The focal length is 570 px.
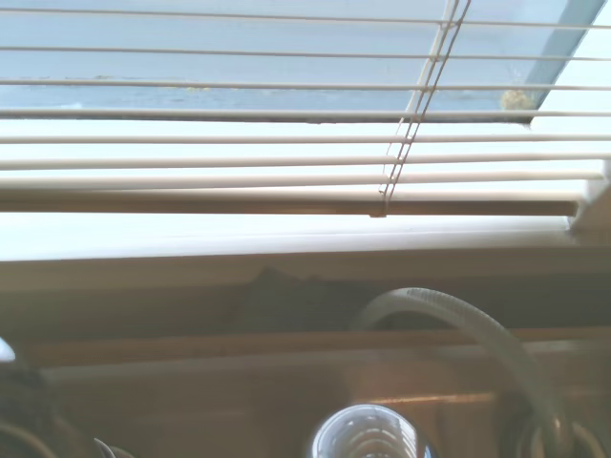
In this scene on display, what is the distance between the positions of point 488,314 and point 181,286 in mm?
251

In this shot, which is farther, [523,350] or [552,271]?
[552,271]

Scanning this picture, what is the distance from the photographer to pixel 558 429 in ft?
0.80

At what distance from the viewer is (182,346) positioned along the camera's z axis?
29.6 centimetres

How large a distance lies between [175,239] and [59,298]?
0.09 m

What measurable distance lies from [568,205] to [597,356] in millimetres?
152

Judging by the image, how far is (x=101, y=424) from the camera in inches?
9.94

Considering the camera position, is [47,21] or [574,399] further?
[47,21]

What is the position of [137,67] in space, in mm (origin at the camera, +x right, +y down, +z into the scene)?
(-133, -125, 437)

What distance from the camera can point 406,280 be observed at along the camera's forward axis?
0.44 meters

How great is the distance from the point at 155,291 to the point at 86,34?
0.19 metres

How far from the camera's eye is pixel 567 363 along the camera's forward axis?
29.8 centimetres

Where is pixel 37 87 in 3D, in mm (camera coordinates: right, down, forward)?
(-210, -111, 440)

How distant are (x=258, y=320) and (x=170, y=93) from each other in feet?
0.63

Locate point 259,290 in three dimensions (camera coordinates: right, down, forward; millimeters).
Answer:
(-41, 44, 431)

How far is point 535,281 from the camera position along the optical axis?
1.501 ft

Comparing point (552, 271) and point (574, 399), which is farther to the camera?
point (552, 271)

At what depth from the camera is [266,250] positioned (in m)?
0.41

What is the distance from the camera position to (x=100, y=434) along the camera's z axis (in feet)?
0.82

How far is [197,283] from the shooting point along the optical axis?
41.9 cm

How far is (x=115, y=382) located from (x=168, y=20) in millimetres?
255
